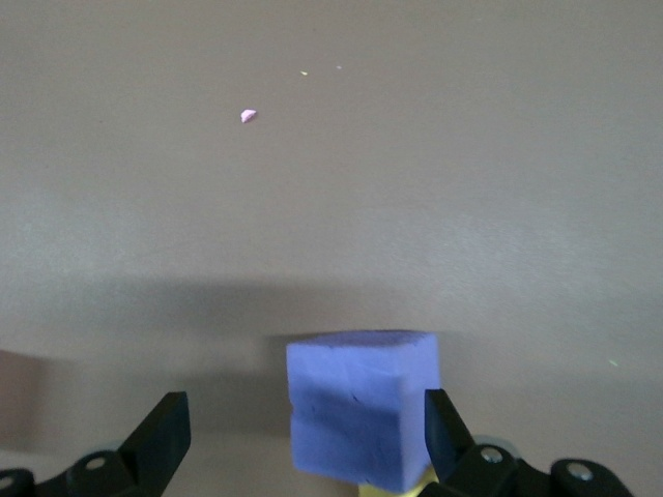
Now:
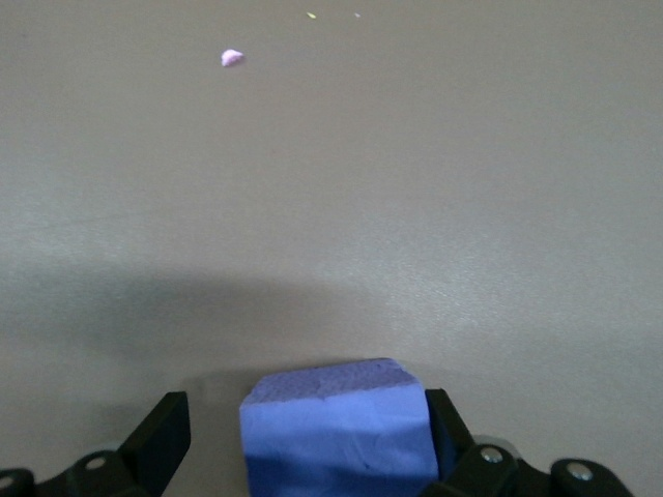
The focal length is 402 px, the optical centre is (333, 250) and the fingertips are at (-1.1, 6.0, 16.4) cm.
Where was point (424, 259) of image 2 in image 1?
[408, 250]
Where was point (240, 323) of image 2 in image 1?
[279, 312]
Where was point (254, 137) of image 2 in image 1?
[272, 173]
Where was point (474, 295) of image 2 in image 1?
[450, 273]
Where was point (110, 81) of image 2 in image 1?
[163, 145]
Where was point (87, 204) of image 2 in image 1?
[160, 238]
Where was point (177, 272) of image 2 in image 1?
[229, 280]
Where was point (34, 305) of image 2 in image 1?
[135, 313]
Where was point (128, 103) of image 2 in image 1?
[178, 160]
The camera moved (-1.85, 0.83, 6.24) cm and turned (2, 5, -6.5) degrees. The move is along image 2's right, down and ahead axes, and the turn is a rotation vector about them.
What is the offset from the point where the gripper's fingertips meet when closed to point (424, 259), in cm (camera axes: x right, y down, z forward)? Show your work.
In image 1: (408, 250)
Lens distortion: small
Corrected for the turn = (408, 250) rotated by (-2, -5, 6.5) degrees = (371, 270)
Parallax in x = 371 − 424 = -53 px
Pixels from centre = 371 − 333 = 38 px
Depth = (focal length × move right − pixels from centre × move ahead) / parallax = (402 × (-1.85) − 38 × 6.24) / (-53) = (-743.7 − 237.12) / (-53) = -980.82 / (-53) = 18.5 cm
Right of the camera = (x − centre x) × depth / focal length = (424 − 333) × 18.5 / 402 = 4.2 cm
Down from the camera = (y − centre y) × depth / focal length = (259 − 250) × 18.5 / 402 = 0.4 cm
From the fingertips = (right, down, depth) − fingertips = (4.2, 0.4, 18.5) − (-1.1, 6.0, 16.4) = (5.3, -5.6, 2.1) cm
Between the fingers? no
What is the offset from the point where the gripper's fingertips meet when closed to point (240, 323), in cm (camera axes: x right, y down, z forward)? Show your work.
In image 1: (279, 312)
Lens distortion: small
Corrected for the turn = (279, 312) rotated by (-2, -5, 6.5) degrees = (235, 319)
Parallax in x = 235 − 240 = -5 px, too small to triangulate
Depth by eye ≈ 18.1 cm
Right of the camera = (x − centre x) × depth / focal length = (240 − 333) × 18.1 / 402 = -4.2 cm
Down from the camera = (y − centre y) × depth / focal length = (323 − 250) × 18.1 / 402 = 3.3 cm
From the fingertips = (right, down, depth) − fingertips = (-4.2, 3.3, 18.1) − (-1.1, 6.0, 16.4) = (-3.1, -2.7, 1.7) cm
Between the fingers? no
